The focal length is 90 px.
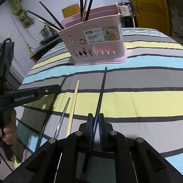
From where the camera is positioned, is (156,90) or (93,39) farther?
(93,39)

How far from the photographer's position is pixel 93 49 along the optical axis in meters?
0.181

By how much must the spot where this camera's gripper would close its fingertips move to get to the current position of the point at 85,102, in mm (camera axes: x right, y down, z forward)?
(-17, -21, 20)

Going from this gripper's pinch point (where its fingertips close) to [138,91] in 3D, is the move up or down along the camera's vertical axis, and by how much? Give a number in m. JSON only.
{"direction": "up", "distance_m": 0.041}

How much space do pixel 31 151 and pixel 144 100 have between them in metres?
0.238

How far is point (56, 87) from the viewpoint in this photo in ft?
0.580

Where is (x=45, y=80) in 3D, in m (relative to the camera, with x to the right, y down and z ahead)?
(-0.144, -0.034, 0.244)

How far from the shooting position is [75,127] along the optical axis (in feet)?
0.412

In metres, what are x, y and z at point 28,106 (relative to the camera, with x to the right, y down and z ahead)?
(-0.189, 0.041, 0.205)

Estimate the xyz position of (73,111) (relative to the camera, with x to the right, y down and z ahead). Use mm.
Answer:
(-31, 34, 144)

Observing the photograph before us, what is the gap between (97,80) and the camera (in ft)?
0.558

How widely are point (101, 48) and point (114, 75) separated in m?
0.068

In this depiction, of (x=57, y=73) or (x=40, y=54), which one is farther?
(x=40, y=54)

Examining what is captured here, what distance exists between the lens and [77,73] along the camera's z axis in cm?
20.4

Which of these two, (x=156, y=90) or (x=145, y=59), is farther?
(x=145, y=59)

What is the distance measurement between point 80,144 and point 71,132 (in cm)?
6.3

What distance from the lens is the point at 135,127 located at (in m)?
0.096

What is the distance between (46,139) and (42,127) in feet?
0.103

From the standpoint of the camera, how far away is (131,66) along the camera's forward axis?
0.162m

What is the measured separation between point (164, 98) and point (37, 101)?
0.276 meters

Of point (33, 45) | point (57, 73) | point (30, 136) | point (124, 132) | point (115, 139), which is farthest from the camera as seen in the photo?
point (33, 45)

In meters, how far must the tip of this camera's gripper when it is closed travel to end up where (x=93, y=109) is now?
0.014

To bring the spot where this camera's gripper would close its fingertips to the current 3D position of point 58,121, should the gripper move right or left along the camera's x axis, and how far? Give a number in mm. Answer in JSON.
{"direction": "left", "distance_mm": 66}

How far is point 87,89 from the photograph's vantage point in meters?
0.165

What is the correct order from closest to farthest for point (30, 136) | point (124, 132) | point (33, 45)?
point (124, 132), point (30, 136), point (33, 45)

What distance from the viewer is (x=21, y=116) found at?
0.630ft

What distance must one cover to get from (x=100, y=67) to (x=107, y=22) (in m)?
0.102
